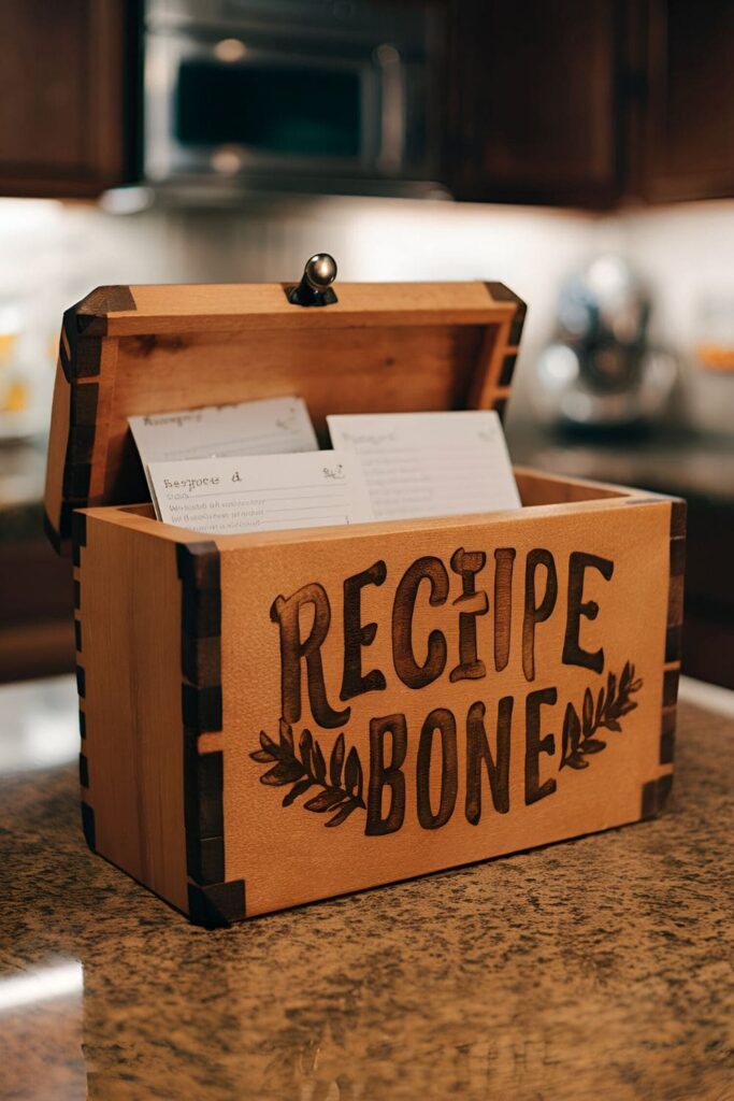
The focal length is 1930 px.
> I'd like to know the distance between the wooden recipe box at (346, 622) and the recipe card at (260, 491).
About 9.1 cm
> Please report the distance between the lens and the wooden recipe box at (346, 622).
About 75.2 cm
